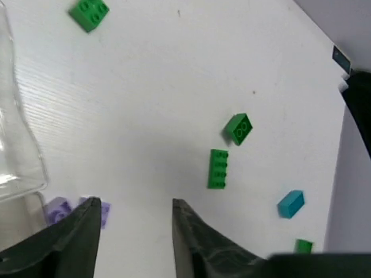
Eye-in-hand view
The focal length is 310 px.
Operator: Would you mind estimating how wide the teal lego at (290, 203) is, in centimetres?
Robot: 4.0 centimetres
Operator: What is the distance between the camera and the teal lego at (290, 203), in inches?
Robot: 24.5 inches
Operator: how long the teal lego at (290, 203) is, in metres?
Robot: 0.070 metres
